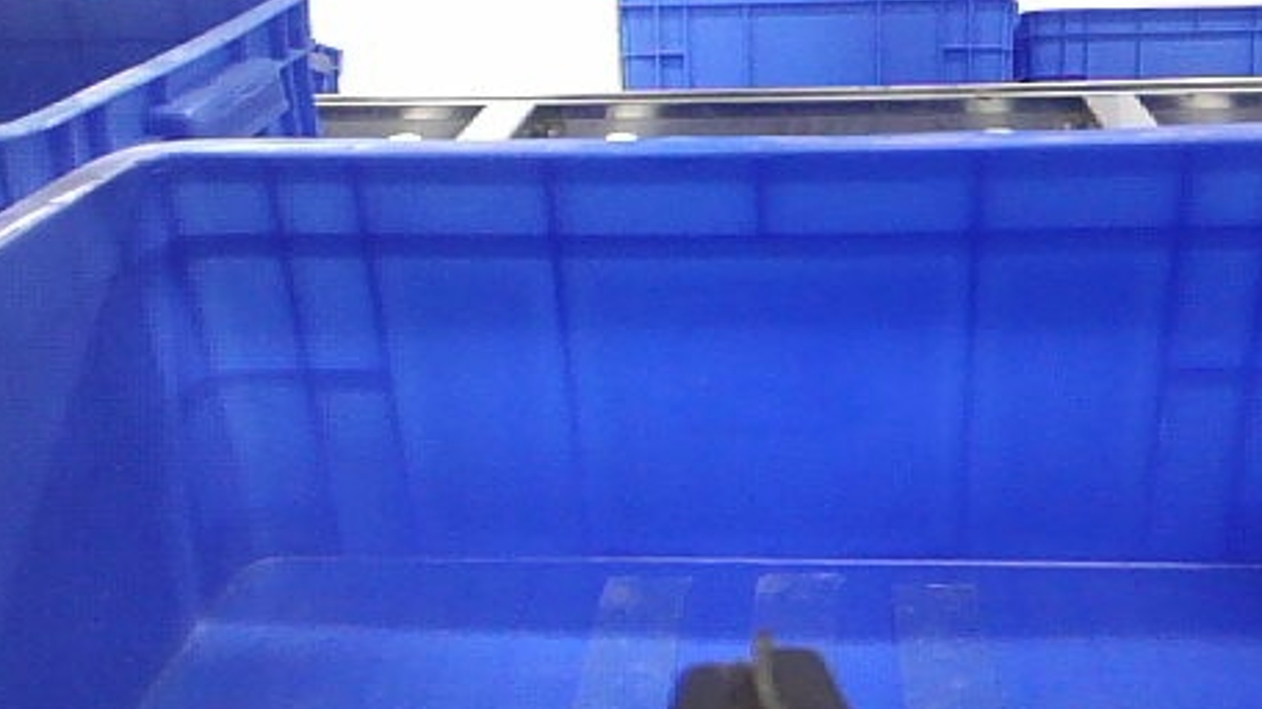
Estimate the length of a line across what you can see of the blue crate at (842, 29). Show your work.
True size: about 42.1 cm
Edges: (622, 33), (1012, 24)
Size in pixels = sqrt((1012 - 622)^2 + (33 - 24)^2) = 390 px
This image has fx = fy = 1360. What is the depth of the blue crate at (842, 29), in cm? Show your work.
Distance from the camera = focal length * true size / size in pixels = 1360 * 42.1 / 390 = 146.8 cm
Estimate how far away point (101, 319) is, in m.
0.42
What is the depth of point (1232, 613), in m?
0.47
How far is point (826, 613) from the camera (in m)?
0.48
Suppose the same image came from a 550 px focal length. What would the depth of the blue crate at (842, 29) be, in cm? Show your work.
Distance from the camera = focal length * true size / size in pixels = 550 * 42.1 / 390 = 59.4 cm
